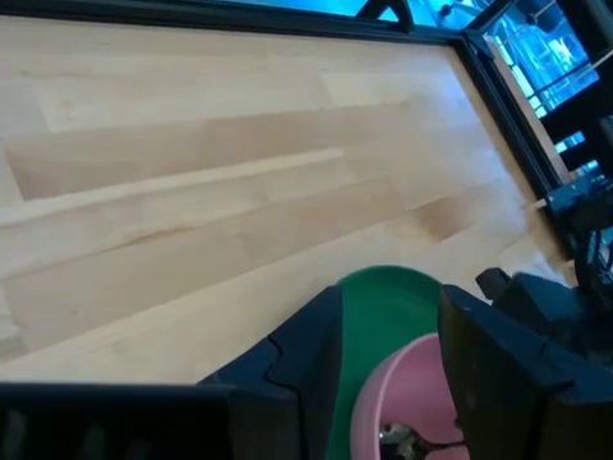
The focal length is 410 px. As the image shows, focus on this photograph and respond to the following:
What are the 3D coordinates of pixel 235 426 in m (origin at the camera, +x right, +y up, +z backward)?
(-0.007, -0.018, -0.039)

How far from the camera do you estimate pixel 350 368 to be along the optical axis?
342 millimetres

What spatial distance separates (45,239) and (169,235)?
0.246ft

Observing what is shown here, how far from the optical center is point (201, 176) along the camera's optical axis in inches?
13.49

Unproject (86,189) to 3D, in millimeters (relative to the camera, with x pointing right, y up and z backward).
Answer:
(-150, 27, -296)

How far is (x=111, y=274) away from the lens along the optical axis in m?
0.28

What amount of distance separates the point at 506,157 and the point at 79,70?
56.6 cm

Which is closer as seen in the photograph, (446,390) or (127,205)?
(127,205)

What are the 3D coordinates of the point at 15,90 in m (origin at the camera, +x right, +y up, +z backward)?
(-0.196, 0.095, -0.298)

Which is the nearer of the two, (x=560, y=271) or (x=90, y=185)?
(x=90, y=185)

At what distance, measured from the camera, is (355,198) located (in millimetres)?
421

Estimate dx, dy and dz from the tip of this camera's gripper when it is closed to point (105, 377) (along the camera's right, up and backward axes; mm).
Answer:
(-141, -69, -151)

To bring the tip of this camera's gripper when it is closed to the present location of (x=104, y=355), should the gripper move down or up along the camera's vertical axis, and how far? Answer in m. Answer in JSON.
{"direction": "down", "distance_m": 0.057}

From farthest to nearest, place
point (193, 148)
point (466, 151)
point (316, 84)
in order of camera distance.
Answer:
1. point (466, 151)
2. point (316, 84)
3. point (193, 148)

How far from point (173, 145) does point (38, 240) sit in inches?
4.68

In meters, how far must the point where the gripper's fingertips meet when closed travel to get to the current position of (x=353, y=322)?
0.26

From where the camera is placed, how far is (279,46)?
1.468 feet

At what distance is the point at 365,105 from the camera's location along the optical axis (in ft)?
1.60

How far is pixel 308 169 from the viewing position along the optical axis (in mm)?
404

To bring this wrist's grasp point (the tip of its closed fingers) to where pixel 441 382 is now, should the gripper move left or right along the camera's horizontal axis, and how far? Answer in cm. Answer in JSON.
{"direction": "right", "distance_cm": 10.4}

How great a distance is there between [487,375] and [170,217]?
0.28m

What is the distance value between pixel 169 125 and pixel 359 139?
204 millimetres

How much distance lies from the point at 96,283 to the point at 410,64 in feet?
1.60

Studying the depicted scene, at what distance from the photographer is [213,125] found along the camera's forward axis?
0.37 meters

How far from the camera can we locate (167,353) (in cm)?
28.1

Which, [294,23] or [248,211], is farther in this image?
[294,23]

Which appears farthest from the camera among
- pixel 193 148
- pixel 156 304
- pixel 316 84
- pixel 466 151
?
pixel 466 151
